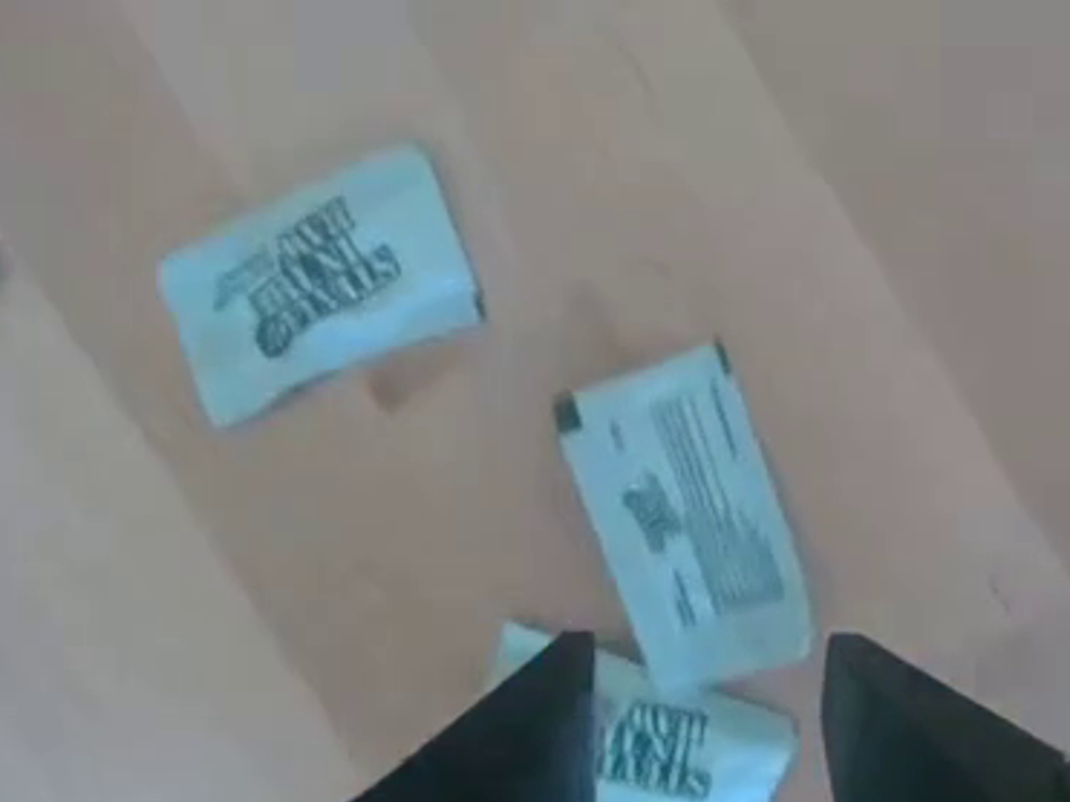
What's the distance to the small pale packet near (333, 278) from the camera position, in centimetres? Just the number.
17.7

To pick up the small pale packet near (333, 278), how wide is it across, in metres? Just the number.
0.034

